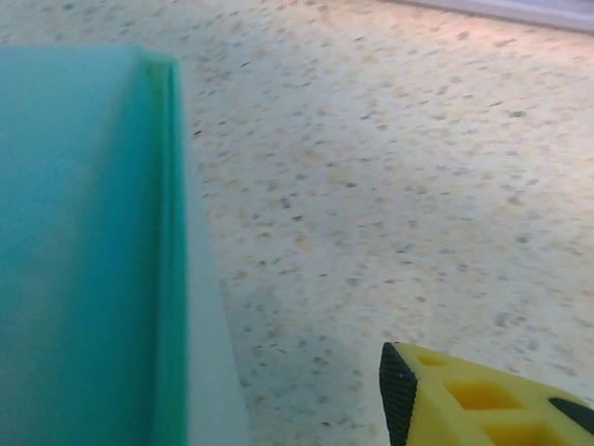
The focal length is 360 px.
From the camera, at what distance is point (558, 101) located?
0.176 meters

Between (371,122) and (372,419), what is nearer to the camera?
(372,419)

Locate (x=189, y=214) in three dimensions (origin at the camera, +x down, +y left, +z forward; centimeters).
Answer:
(-0.5, 4.1, 13.6)

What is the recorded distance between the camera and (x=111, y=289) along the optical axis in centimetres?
12.4

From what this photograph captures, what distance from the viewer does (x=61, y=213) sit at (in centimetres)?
12.7

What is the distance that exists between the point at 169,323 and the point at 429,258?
0.101 meters

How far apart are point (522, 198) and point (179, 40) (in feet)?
0.539

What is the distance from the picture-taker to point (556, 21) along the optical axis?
0.600 feet

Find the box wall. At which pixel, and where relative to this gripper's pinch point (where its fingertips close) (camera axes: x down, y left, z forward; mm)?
[74, 232], offset (-33, 80, 33)

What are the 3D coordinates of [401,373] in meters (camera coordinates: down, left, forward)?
(0.031, -0.022, 0.076)

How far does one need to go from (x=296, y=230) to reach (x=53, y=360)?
9.2 centimetres

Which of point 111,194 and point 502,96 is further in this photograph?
point 502,96

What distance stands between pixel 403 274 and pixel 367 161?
0.049m

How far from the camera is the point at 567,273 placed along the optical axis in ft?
0.506

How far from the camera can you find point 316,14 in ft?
0.547

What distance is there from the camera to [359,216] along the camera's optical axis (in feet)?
0.479

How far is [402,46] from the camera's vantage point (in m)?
0.170
